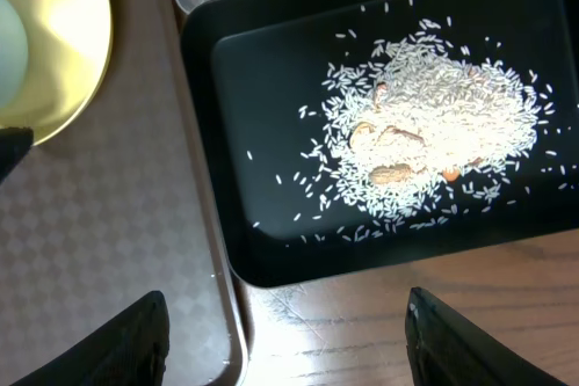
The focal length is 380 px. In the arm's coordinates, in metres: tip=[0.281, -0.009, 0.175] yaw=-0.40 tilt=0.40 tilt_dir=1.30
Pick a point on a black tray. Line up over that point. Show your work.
Black tray: at (261, 45)
Where the gripper would land: (294, 224)
Error right in the picture ≈ -0.024 m
Error up in the picture ≈ 0.130 m
Picture right, in the arm's axes = (cos(yaw), sin(yaw)) = (cos(-0.40), sin(-0.40)) = (0.921, -0.389)
Picture up, in the arm's axes = (-sin(yaw), cos(yaw)) = (0.389, 0.921)
Move = error right × picture right + error up × picture up = -0.024 × (0.921, -0.389) + 0.130 × (0.389, 0.921) = (0.028, 0.129) m
New position = tip + move = (0.281, -0.009) + (0.028, 0.129) = (0.309, 0.120) m
Distance to move = √(0.028² + 0.129²) = 0.132 m
Lined up before moving (within 0.02 m)? 0.132 ≥ 0.02, so no
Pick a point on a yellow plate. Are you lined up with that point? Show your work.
Yellow plate: at (63, 5)
Where the gripper would land: (294, 224)
Error right in the picture ≈ -0.170 m
Error up in the picture ≈ 0.161 m
Picture right, in the arm's axes = (cos(yaw), sin(yaw)) = (cos(-0.40), sin(-0.40)) = (0.921, -0.389)
Picture up, in the arm's axes = (-sin(yaw), cos(yaw)) = (0.389, 0.921)
Move = error right × picture right + error up × picture up = -0.170 × (0.921, -0.389) + 0.161 × (0.389, 0.921) = (-0.094, 0.214) m
New position = tip + move = (0.281, -0.009) + (-0.094, 0.214) = (0.187, 0.205) m
Distance to move = √((-0.094)² + 0.214²) = 0.234 m
Lined up (within 0.02 m)? 0.234 ≥ 0.02, so no
